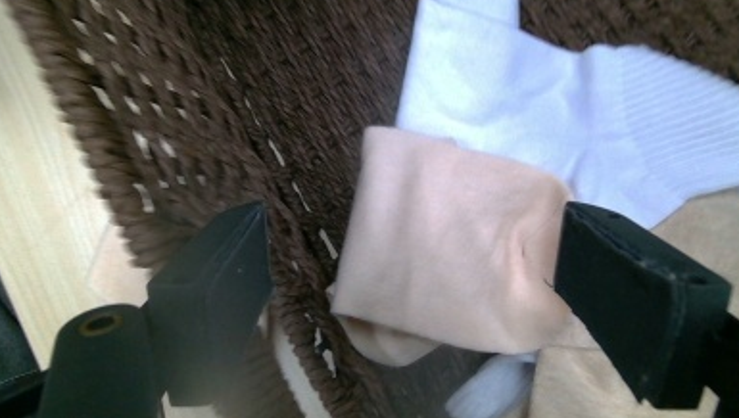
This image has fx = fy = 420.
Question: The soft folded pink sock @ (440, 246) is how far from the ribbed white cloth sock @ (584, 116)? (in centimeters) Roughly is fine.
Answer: about 9 cm

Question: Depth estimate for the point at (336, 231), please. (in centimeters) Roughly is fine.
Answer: about 20 cm

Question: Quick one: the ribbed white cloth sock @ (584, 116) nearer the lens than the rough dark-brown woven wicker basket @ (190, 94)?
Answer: no

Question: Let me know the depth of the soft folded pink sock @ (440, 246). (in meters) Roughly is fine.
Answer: about 0.17 m

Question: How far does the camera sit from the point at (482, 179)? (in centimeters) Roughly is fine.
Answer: about 17 cm

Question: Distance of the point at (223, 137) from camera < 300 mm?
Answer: yes

